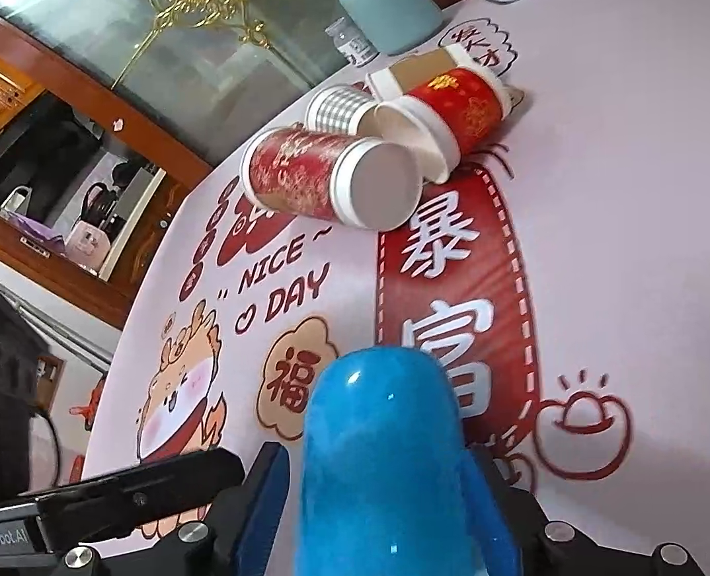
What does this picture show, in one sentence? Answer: A gripper with a smooth blue rounded object between its jaws is above a pale pink surface decorated with red Chinese characters and cartoon drawings, with several paper cups lying in a pile further back.
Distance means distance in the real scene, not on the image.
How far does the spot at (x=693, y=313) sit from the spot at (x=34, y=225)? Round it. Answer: 177 centimetres.
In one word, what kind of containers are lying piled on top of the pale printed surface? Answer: Cups
